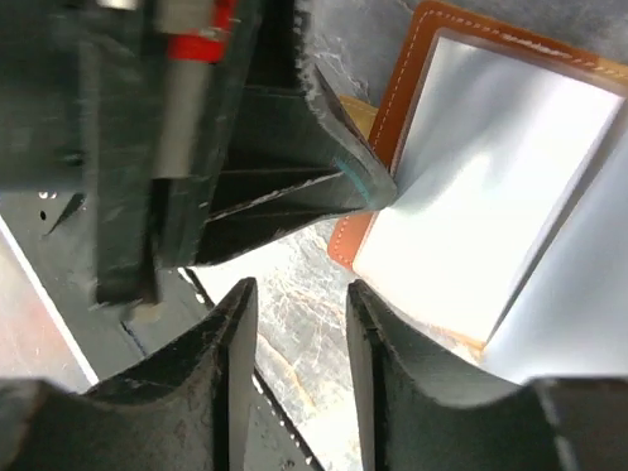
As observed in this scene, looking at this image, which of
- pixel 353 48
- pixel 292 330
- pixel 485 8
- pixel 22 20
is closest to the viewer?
pixel 22 20

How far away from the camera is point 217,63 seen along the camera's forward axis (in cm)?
7.9

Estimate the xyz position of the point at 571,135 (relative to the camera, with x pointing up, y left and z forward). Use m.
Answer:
(0.031, -0.081, 0.154)

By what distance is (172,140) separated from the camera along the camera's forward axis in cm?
9.0

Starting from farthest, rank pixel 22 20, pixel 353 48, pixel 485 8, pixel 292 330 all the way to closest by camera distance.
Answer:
pixel 292 330
pixel 353 48
pixel 485 8
pixel 22 20

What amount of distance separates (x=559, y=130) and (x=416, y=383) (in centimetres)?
11.7

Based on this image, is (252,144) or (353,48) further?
(353,48)

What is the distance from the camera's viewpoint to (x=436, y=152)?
17.7 centimetres

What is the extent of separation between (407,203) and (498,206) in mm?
32

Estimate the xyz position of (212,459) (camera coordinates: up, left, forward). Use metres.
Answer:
(-0.037, 0.017, 0.083)

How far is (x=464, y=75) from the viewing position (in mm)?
166

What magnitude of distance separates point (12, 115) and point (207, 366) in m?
0.06

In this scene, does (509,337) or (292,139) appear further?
(509,337)

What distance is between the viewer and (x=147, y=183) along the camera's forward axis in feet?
0.30

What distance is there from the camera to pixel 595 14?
0.14 meters

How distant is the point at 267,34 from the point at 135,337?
233 mm

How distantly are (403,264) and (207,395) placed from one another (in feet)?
0.41

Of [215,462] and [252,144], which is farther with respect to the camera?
[252,144]

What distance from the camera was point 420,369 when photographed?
3.21 inches

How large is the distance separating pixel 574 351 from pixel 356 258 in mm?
83

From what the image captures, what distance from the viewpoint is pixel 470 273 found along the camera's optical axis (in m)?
0.18

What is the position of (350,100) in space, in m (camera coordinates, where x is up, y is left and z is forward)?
(0.052, -0.014, 0.189)

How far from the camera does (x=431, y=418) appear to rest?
5.6cm
